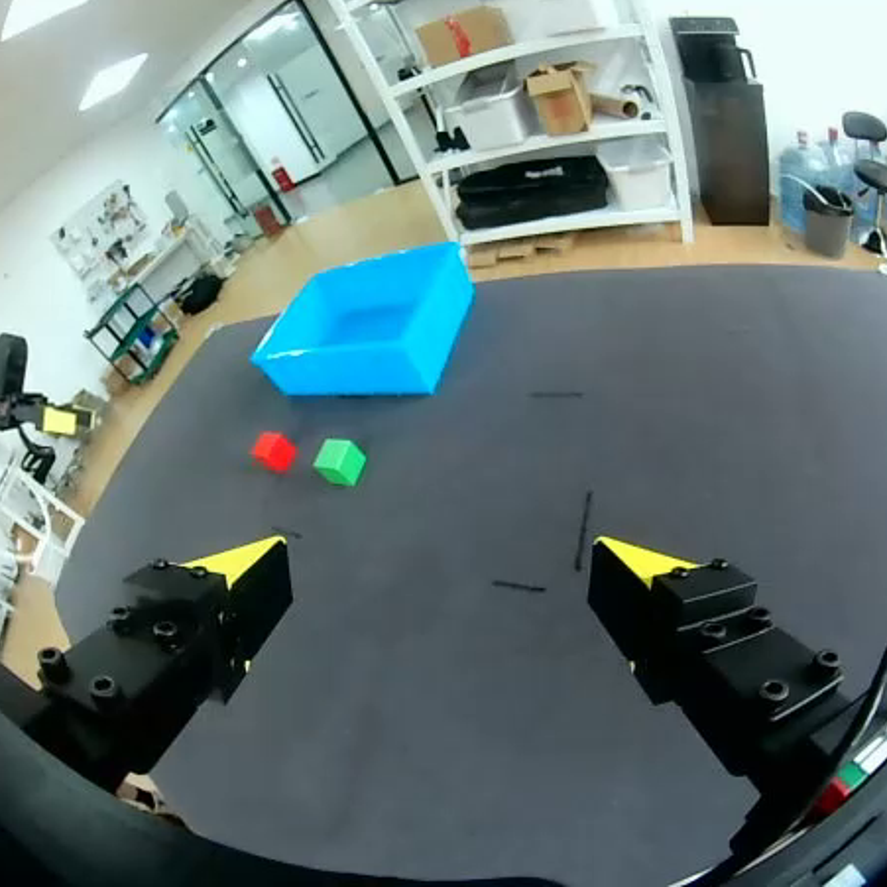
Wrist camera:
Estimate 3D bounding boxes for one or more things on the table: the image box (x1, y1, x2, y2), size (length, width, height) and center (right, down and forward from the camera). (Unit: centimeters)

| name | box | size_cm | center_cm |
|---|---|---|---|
| green cube | [313, 439, 366, 486] | [3.8, 3.1, 2.9] | [-8.9, 2.1, 36.9] |

